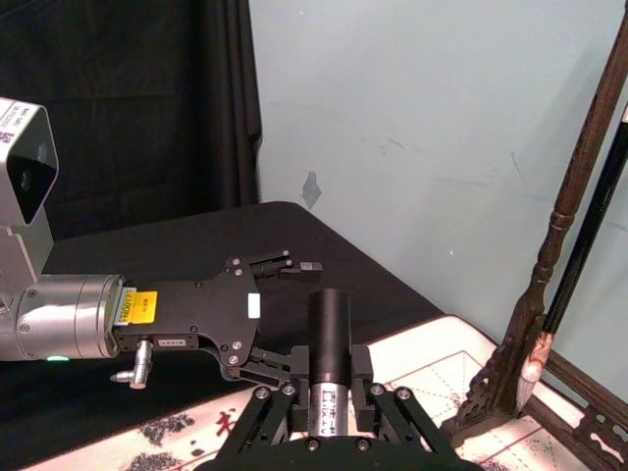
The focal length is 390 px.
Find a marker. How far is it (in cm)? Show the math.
Location: (329, 343)
Edge pixels: (309, 362), (350, 362)
Apparent size = 350 - 309 = 41 px
True size ≈ 1.7 cm
Depth = focal length · true size / apparent size = 390 · 1.7 / 41 = 16.2 cm
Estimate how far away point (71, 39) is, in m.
0.691
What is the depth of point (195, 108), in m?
0.853
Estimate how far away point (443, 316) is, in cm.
46.7
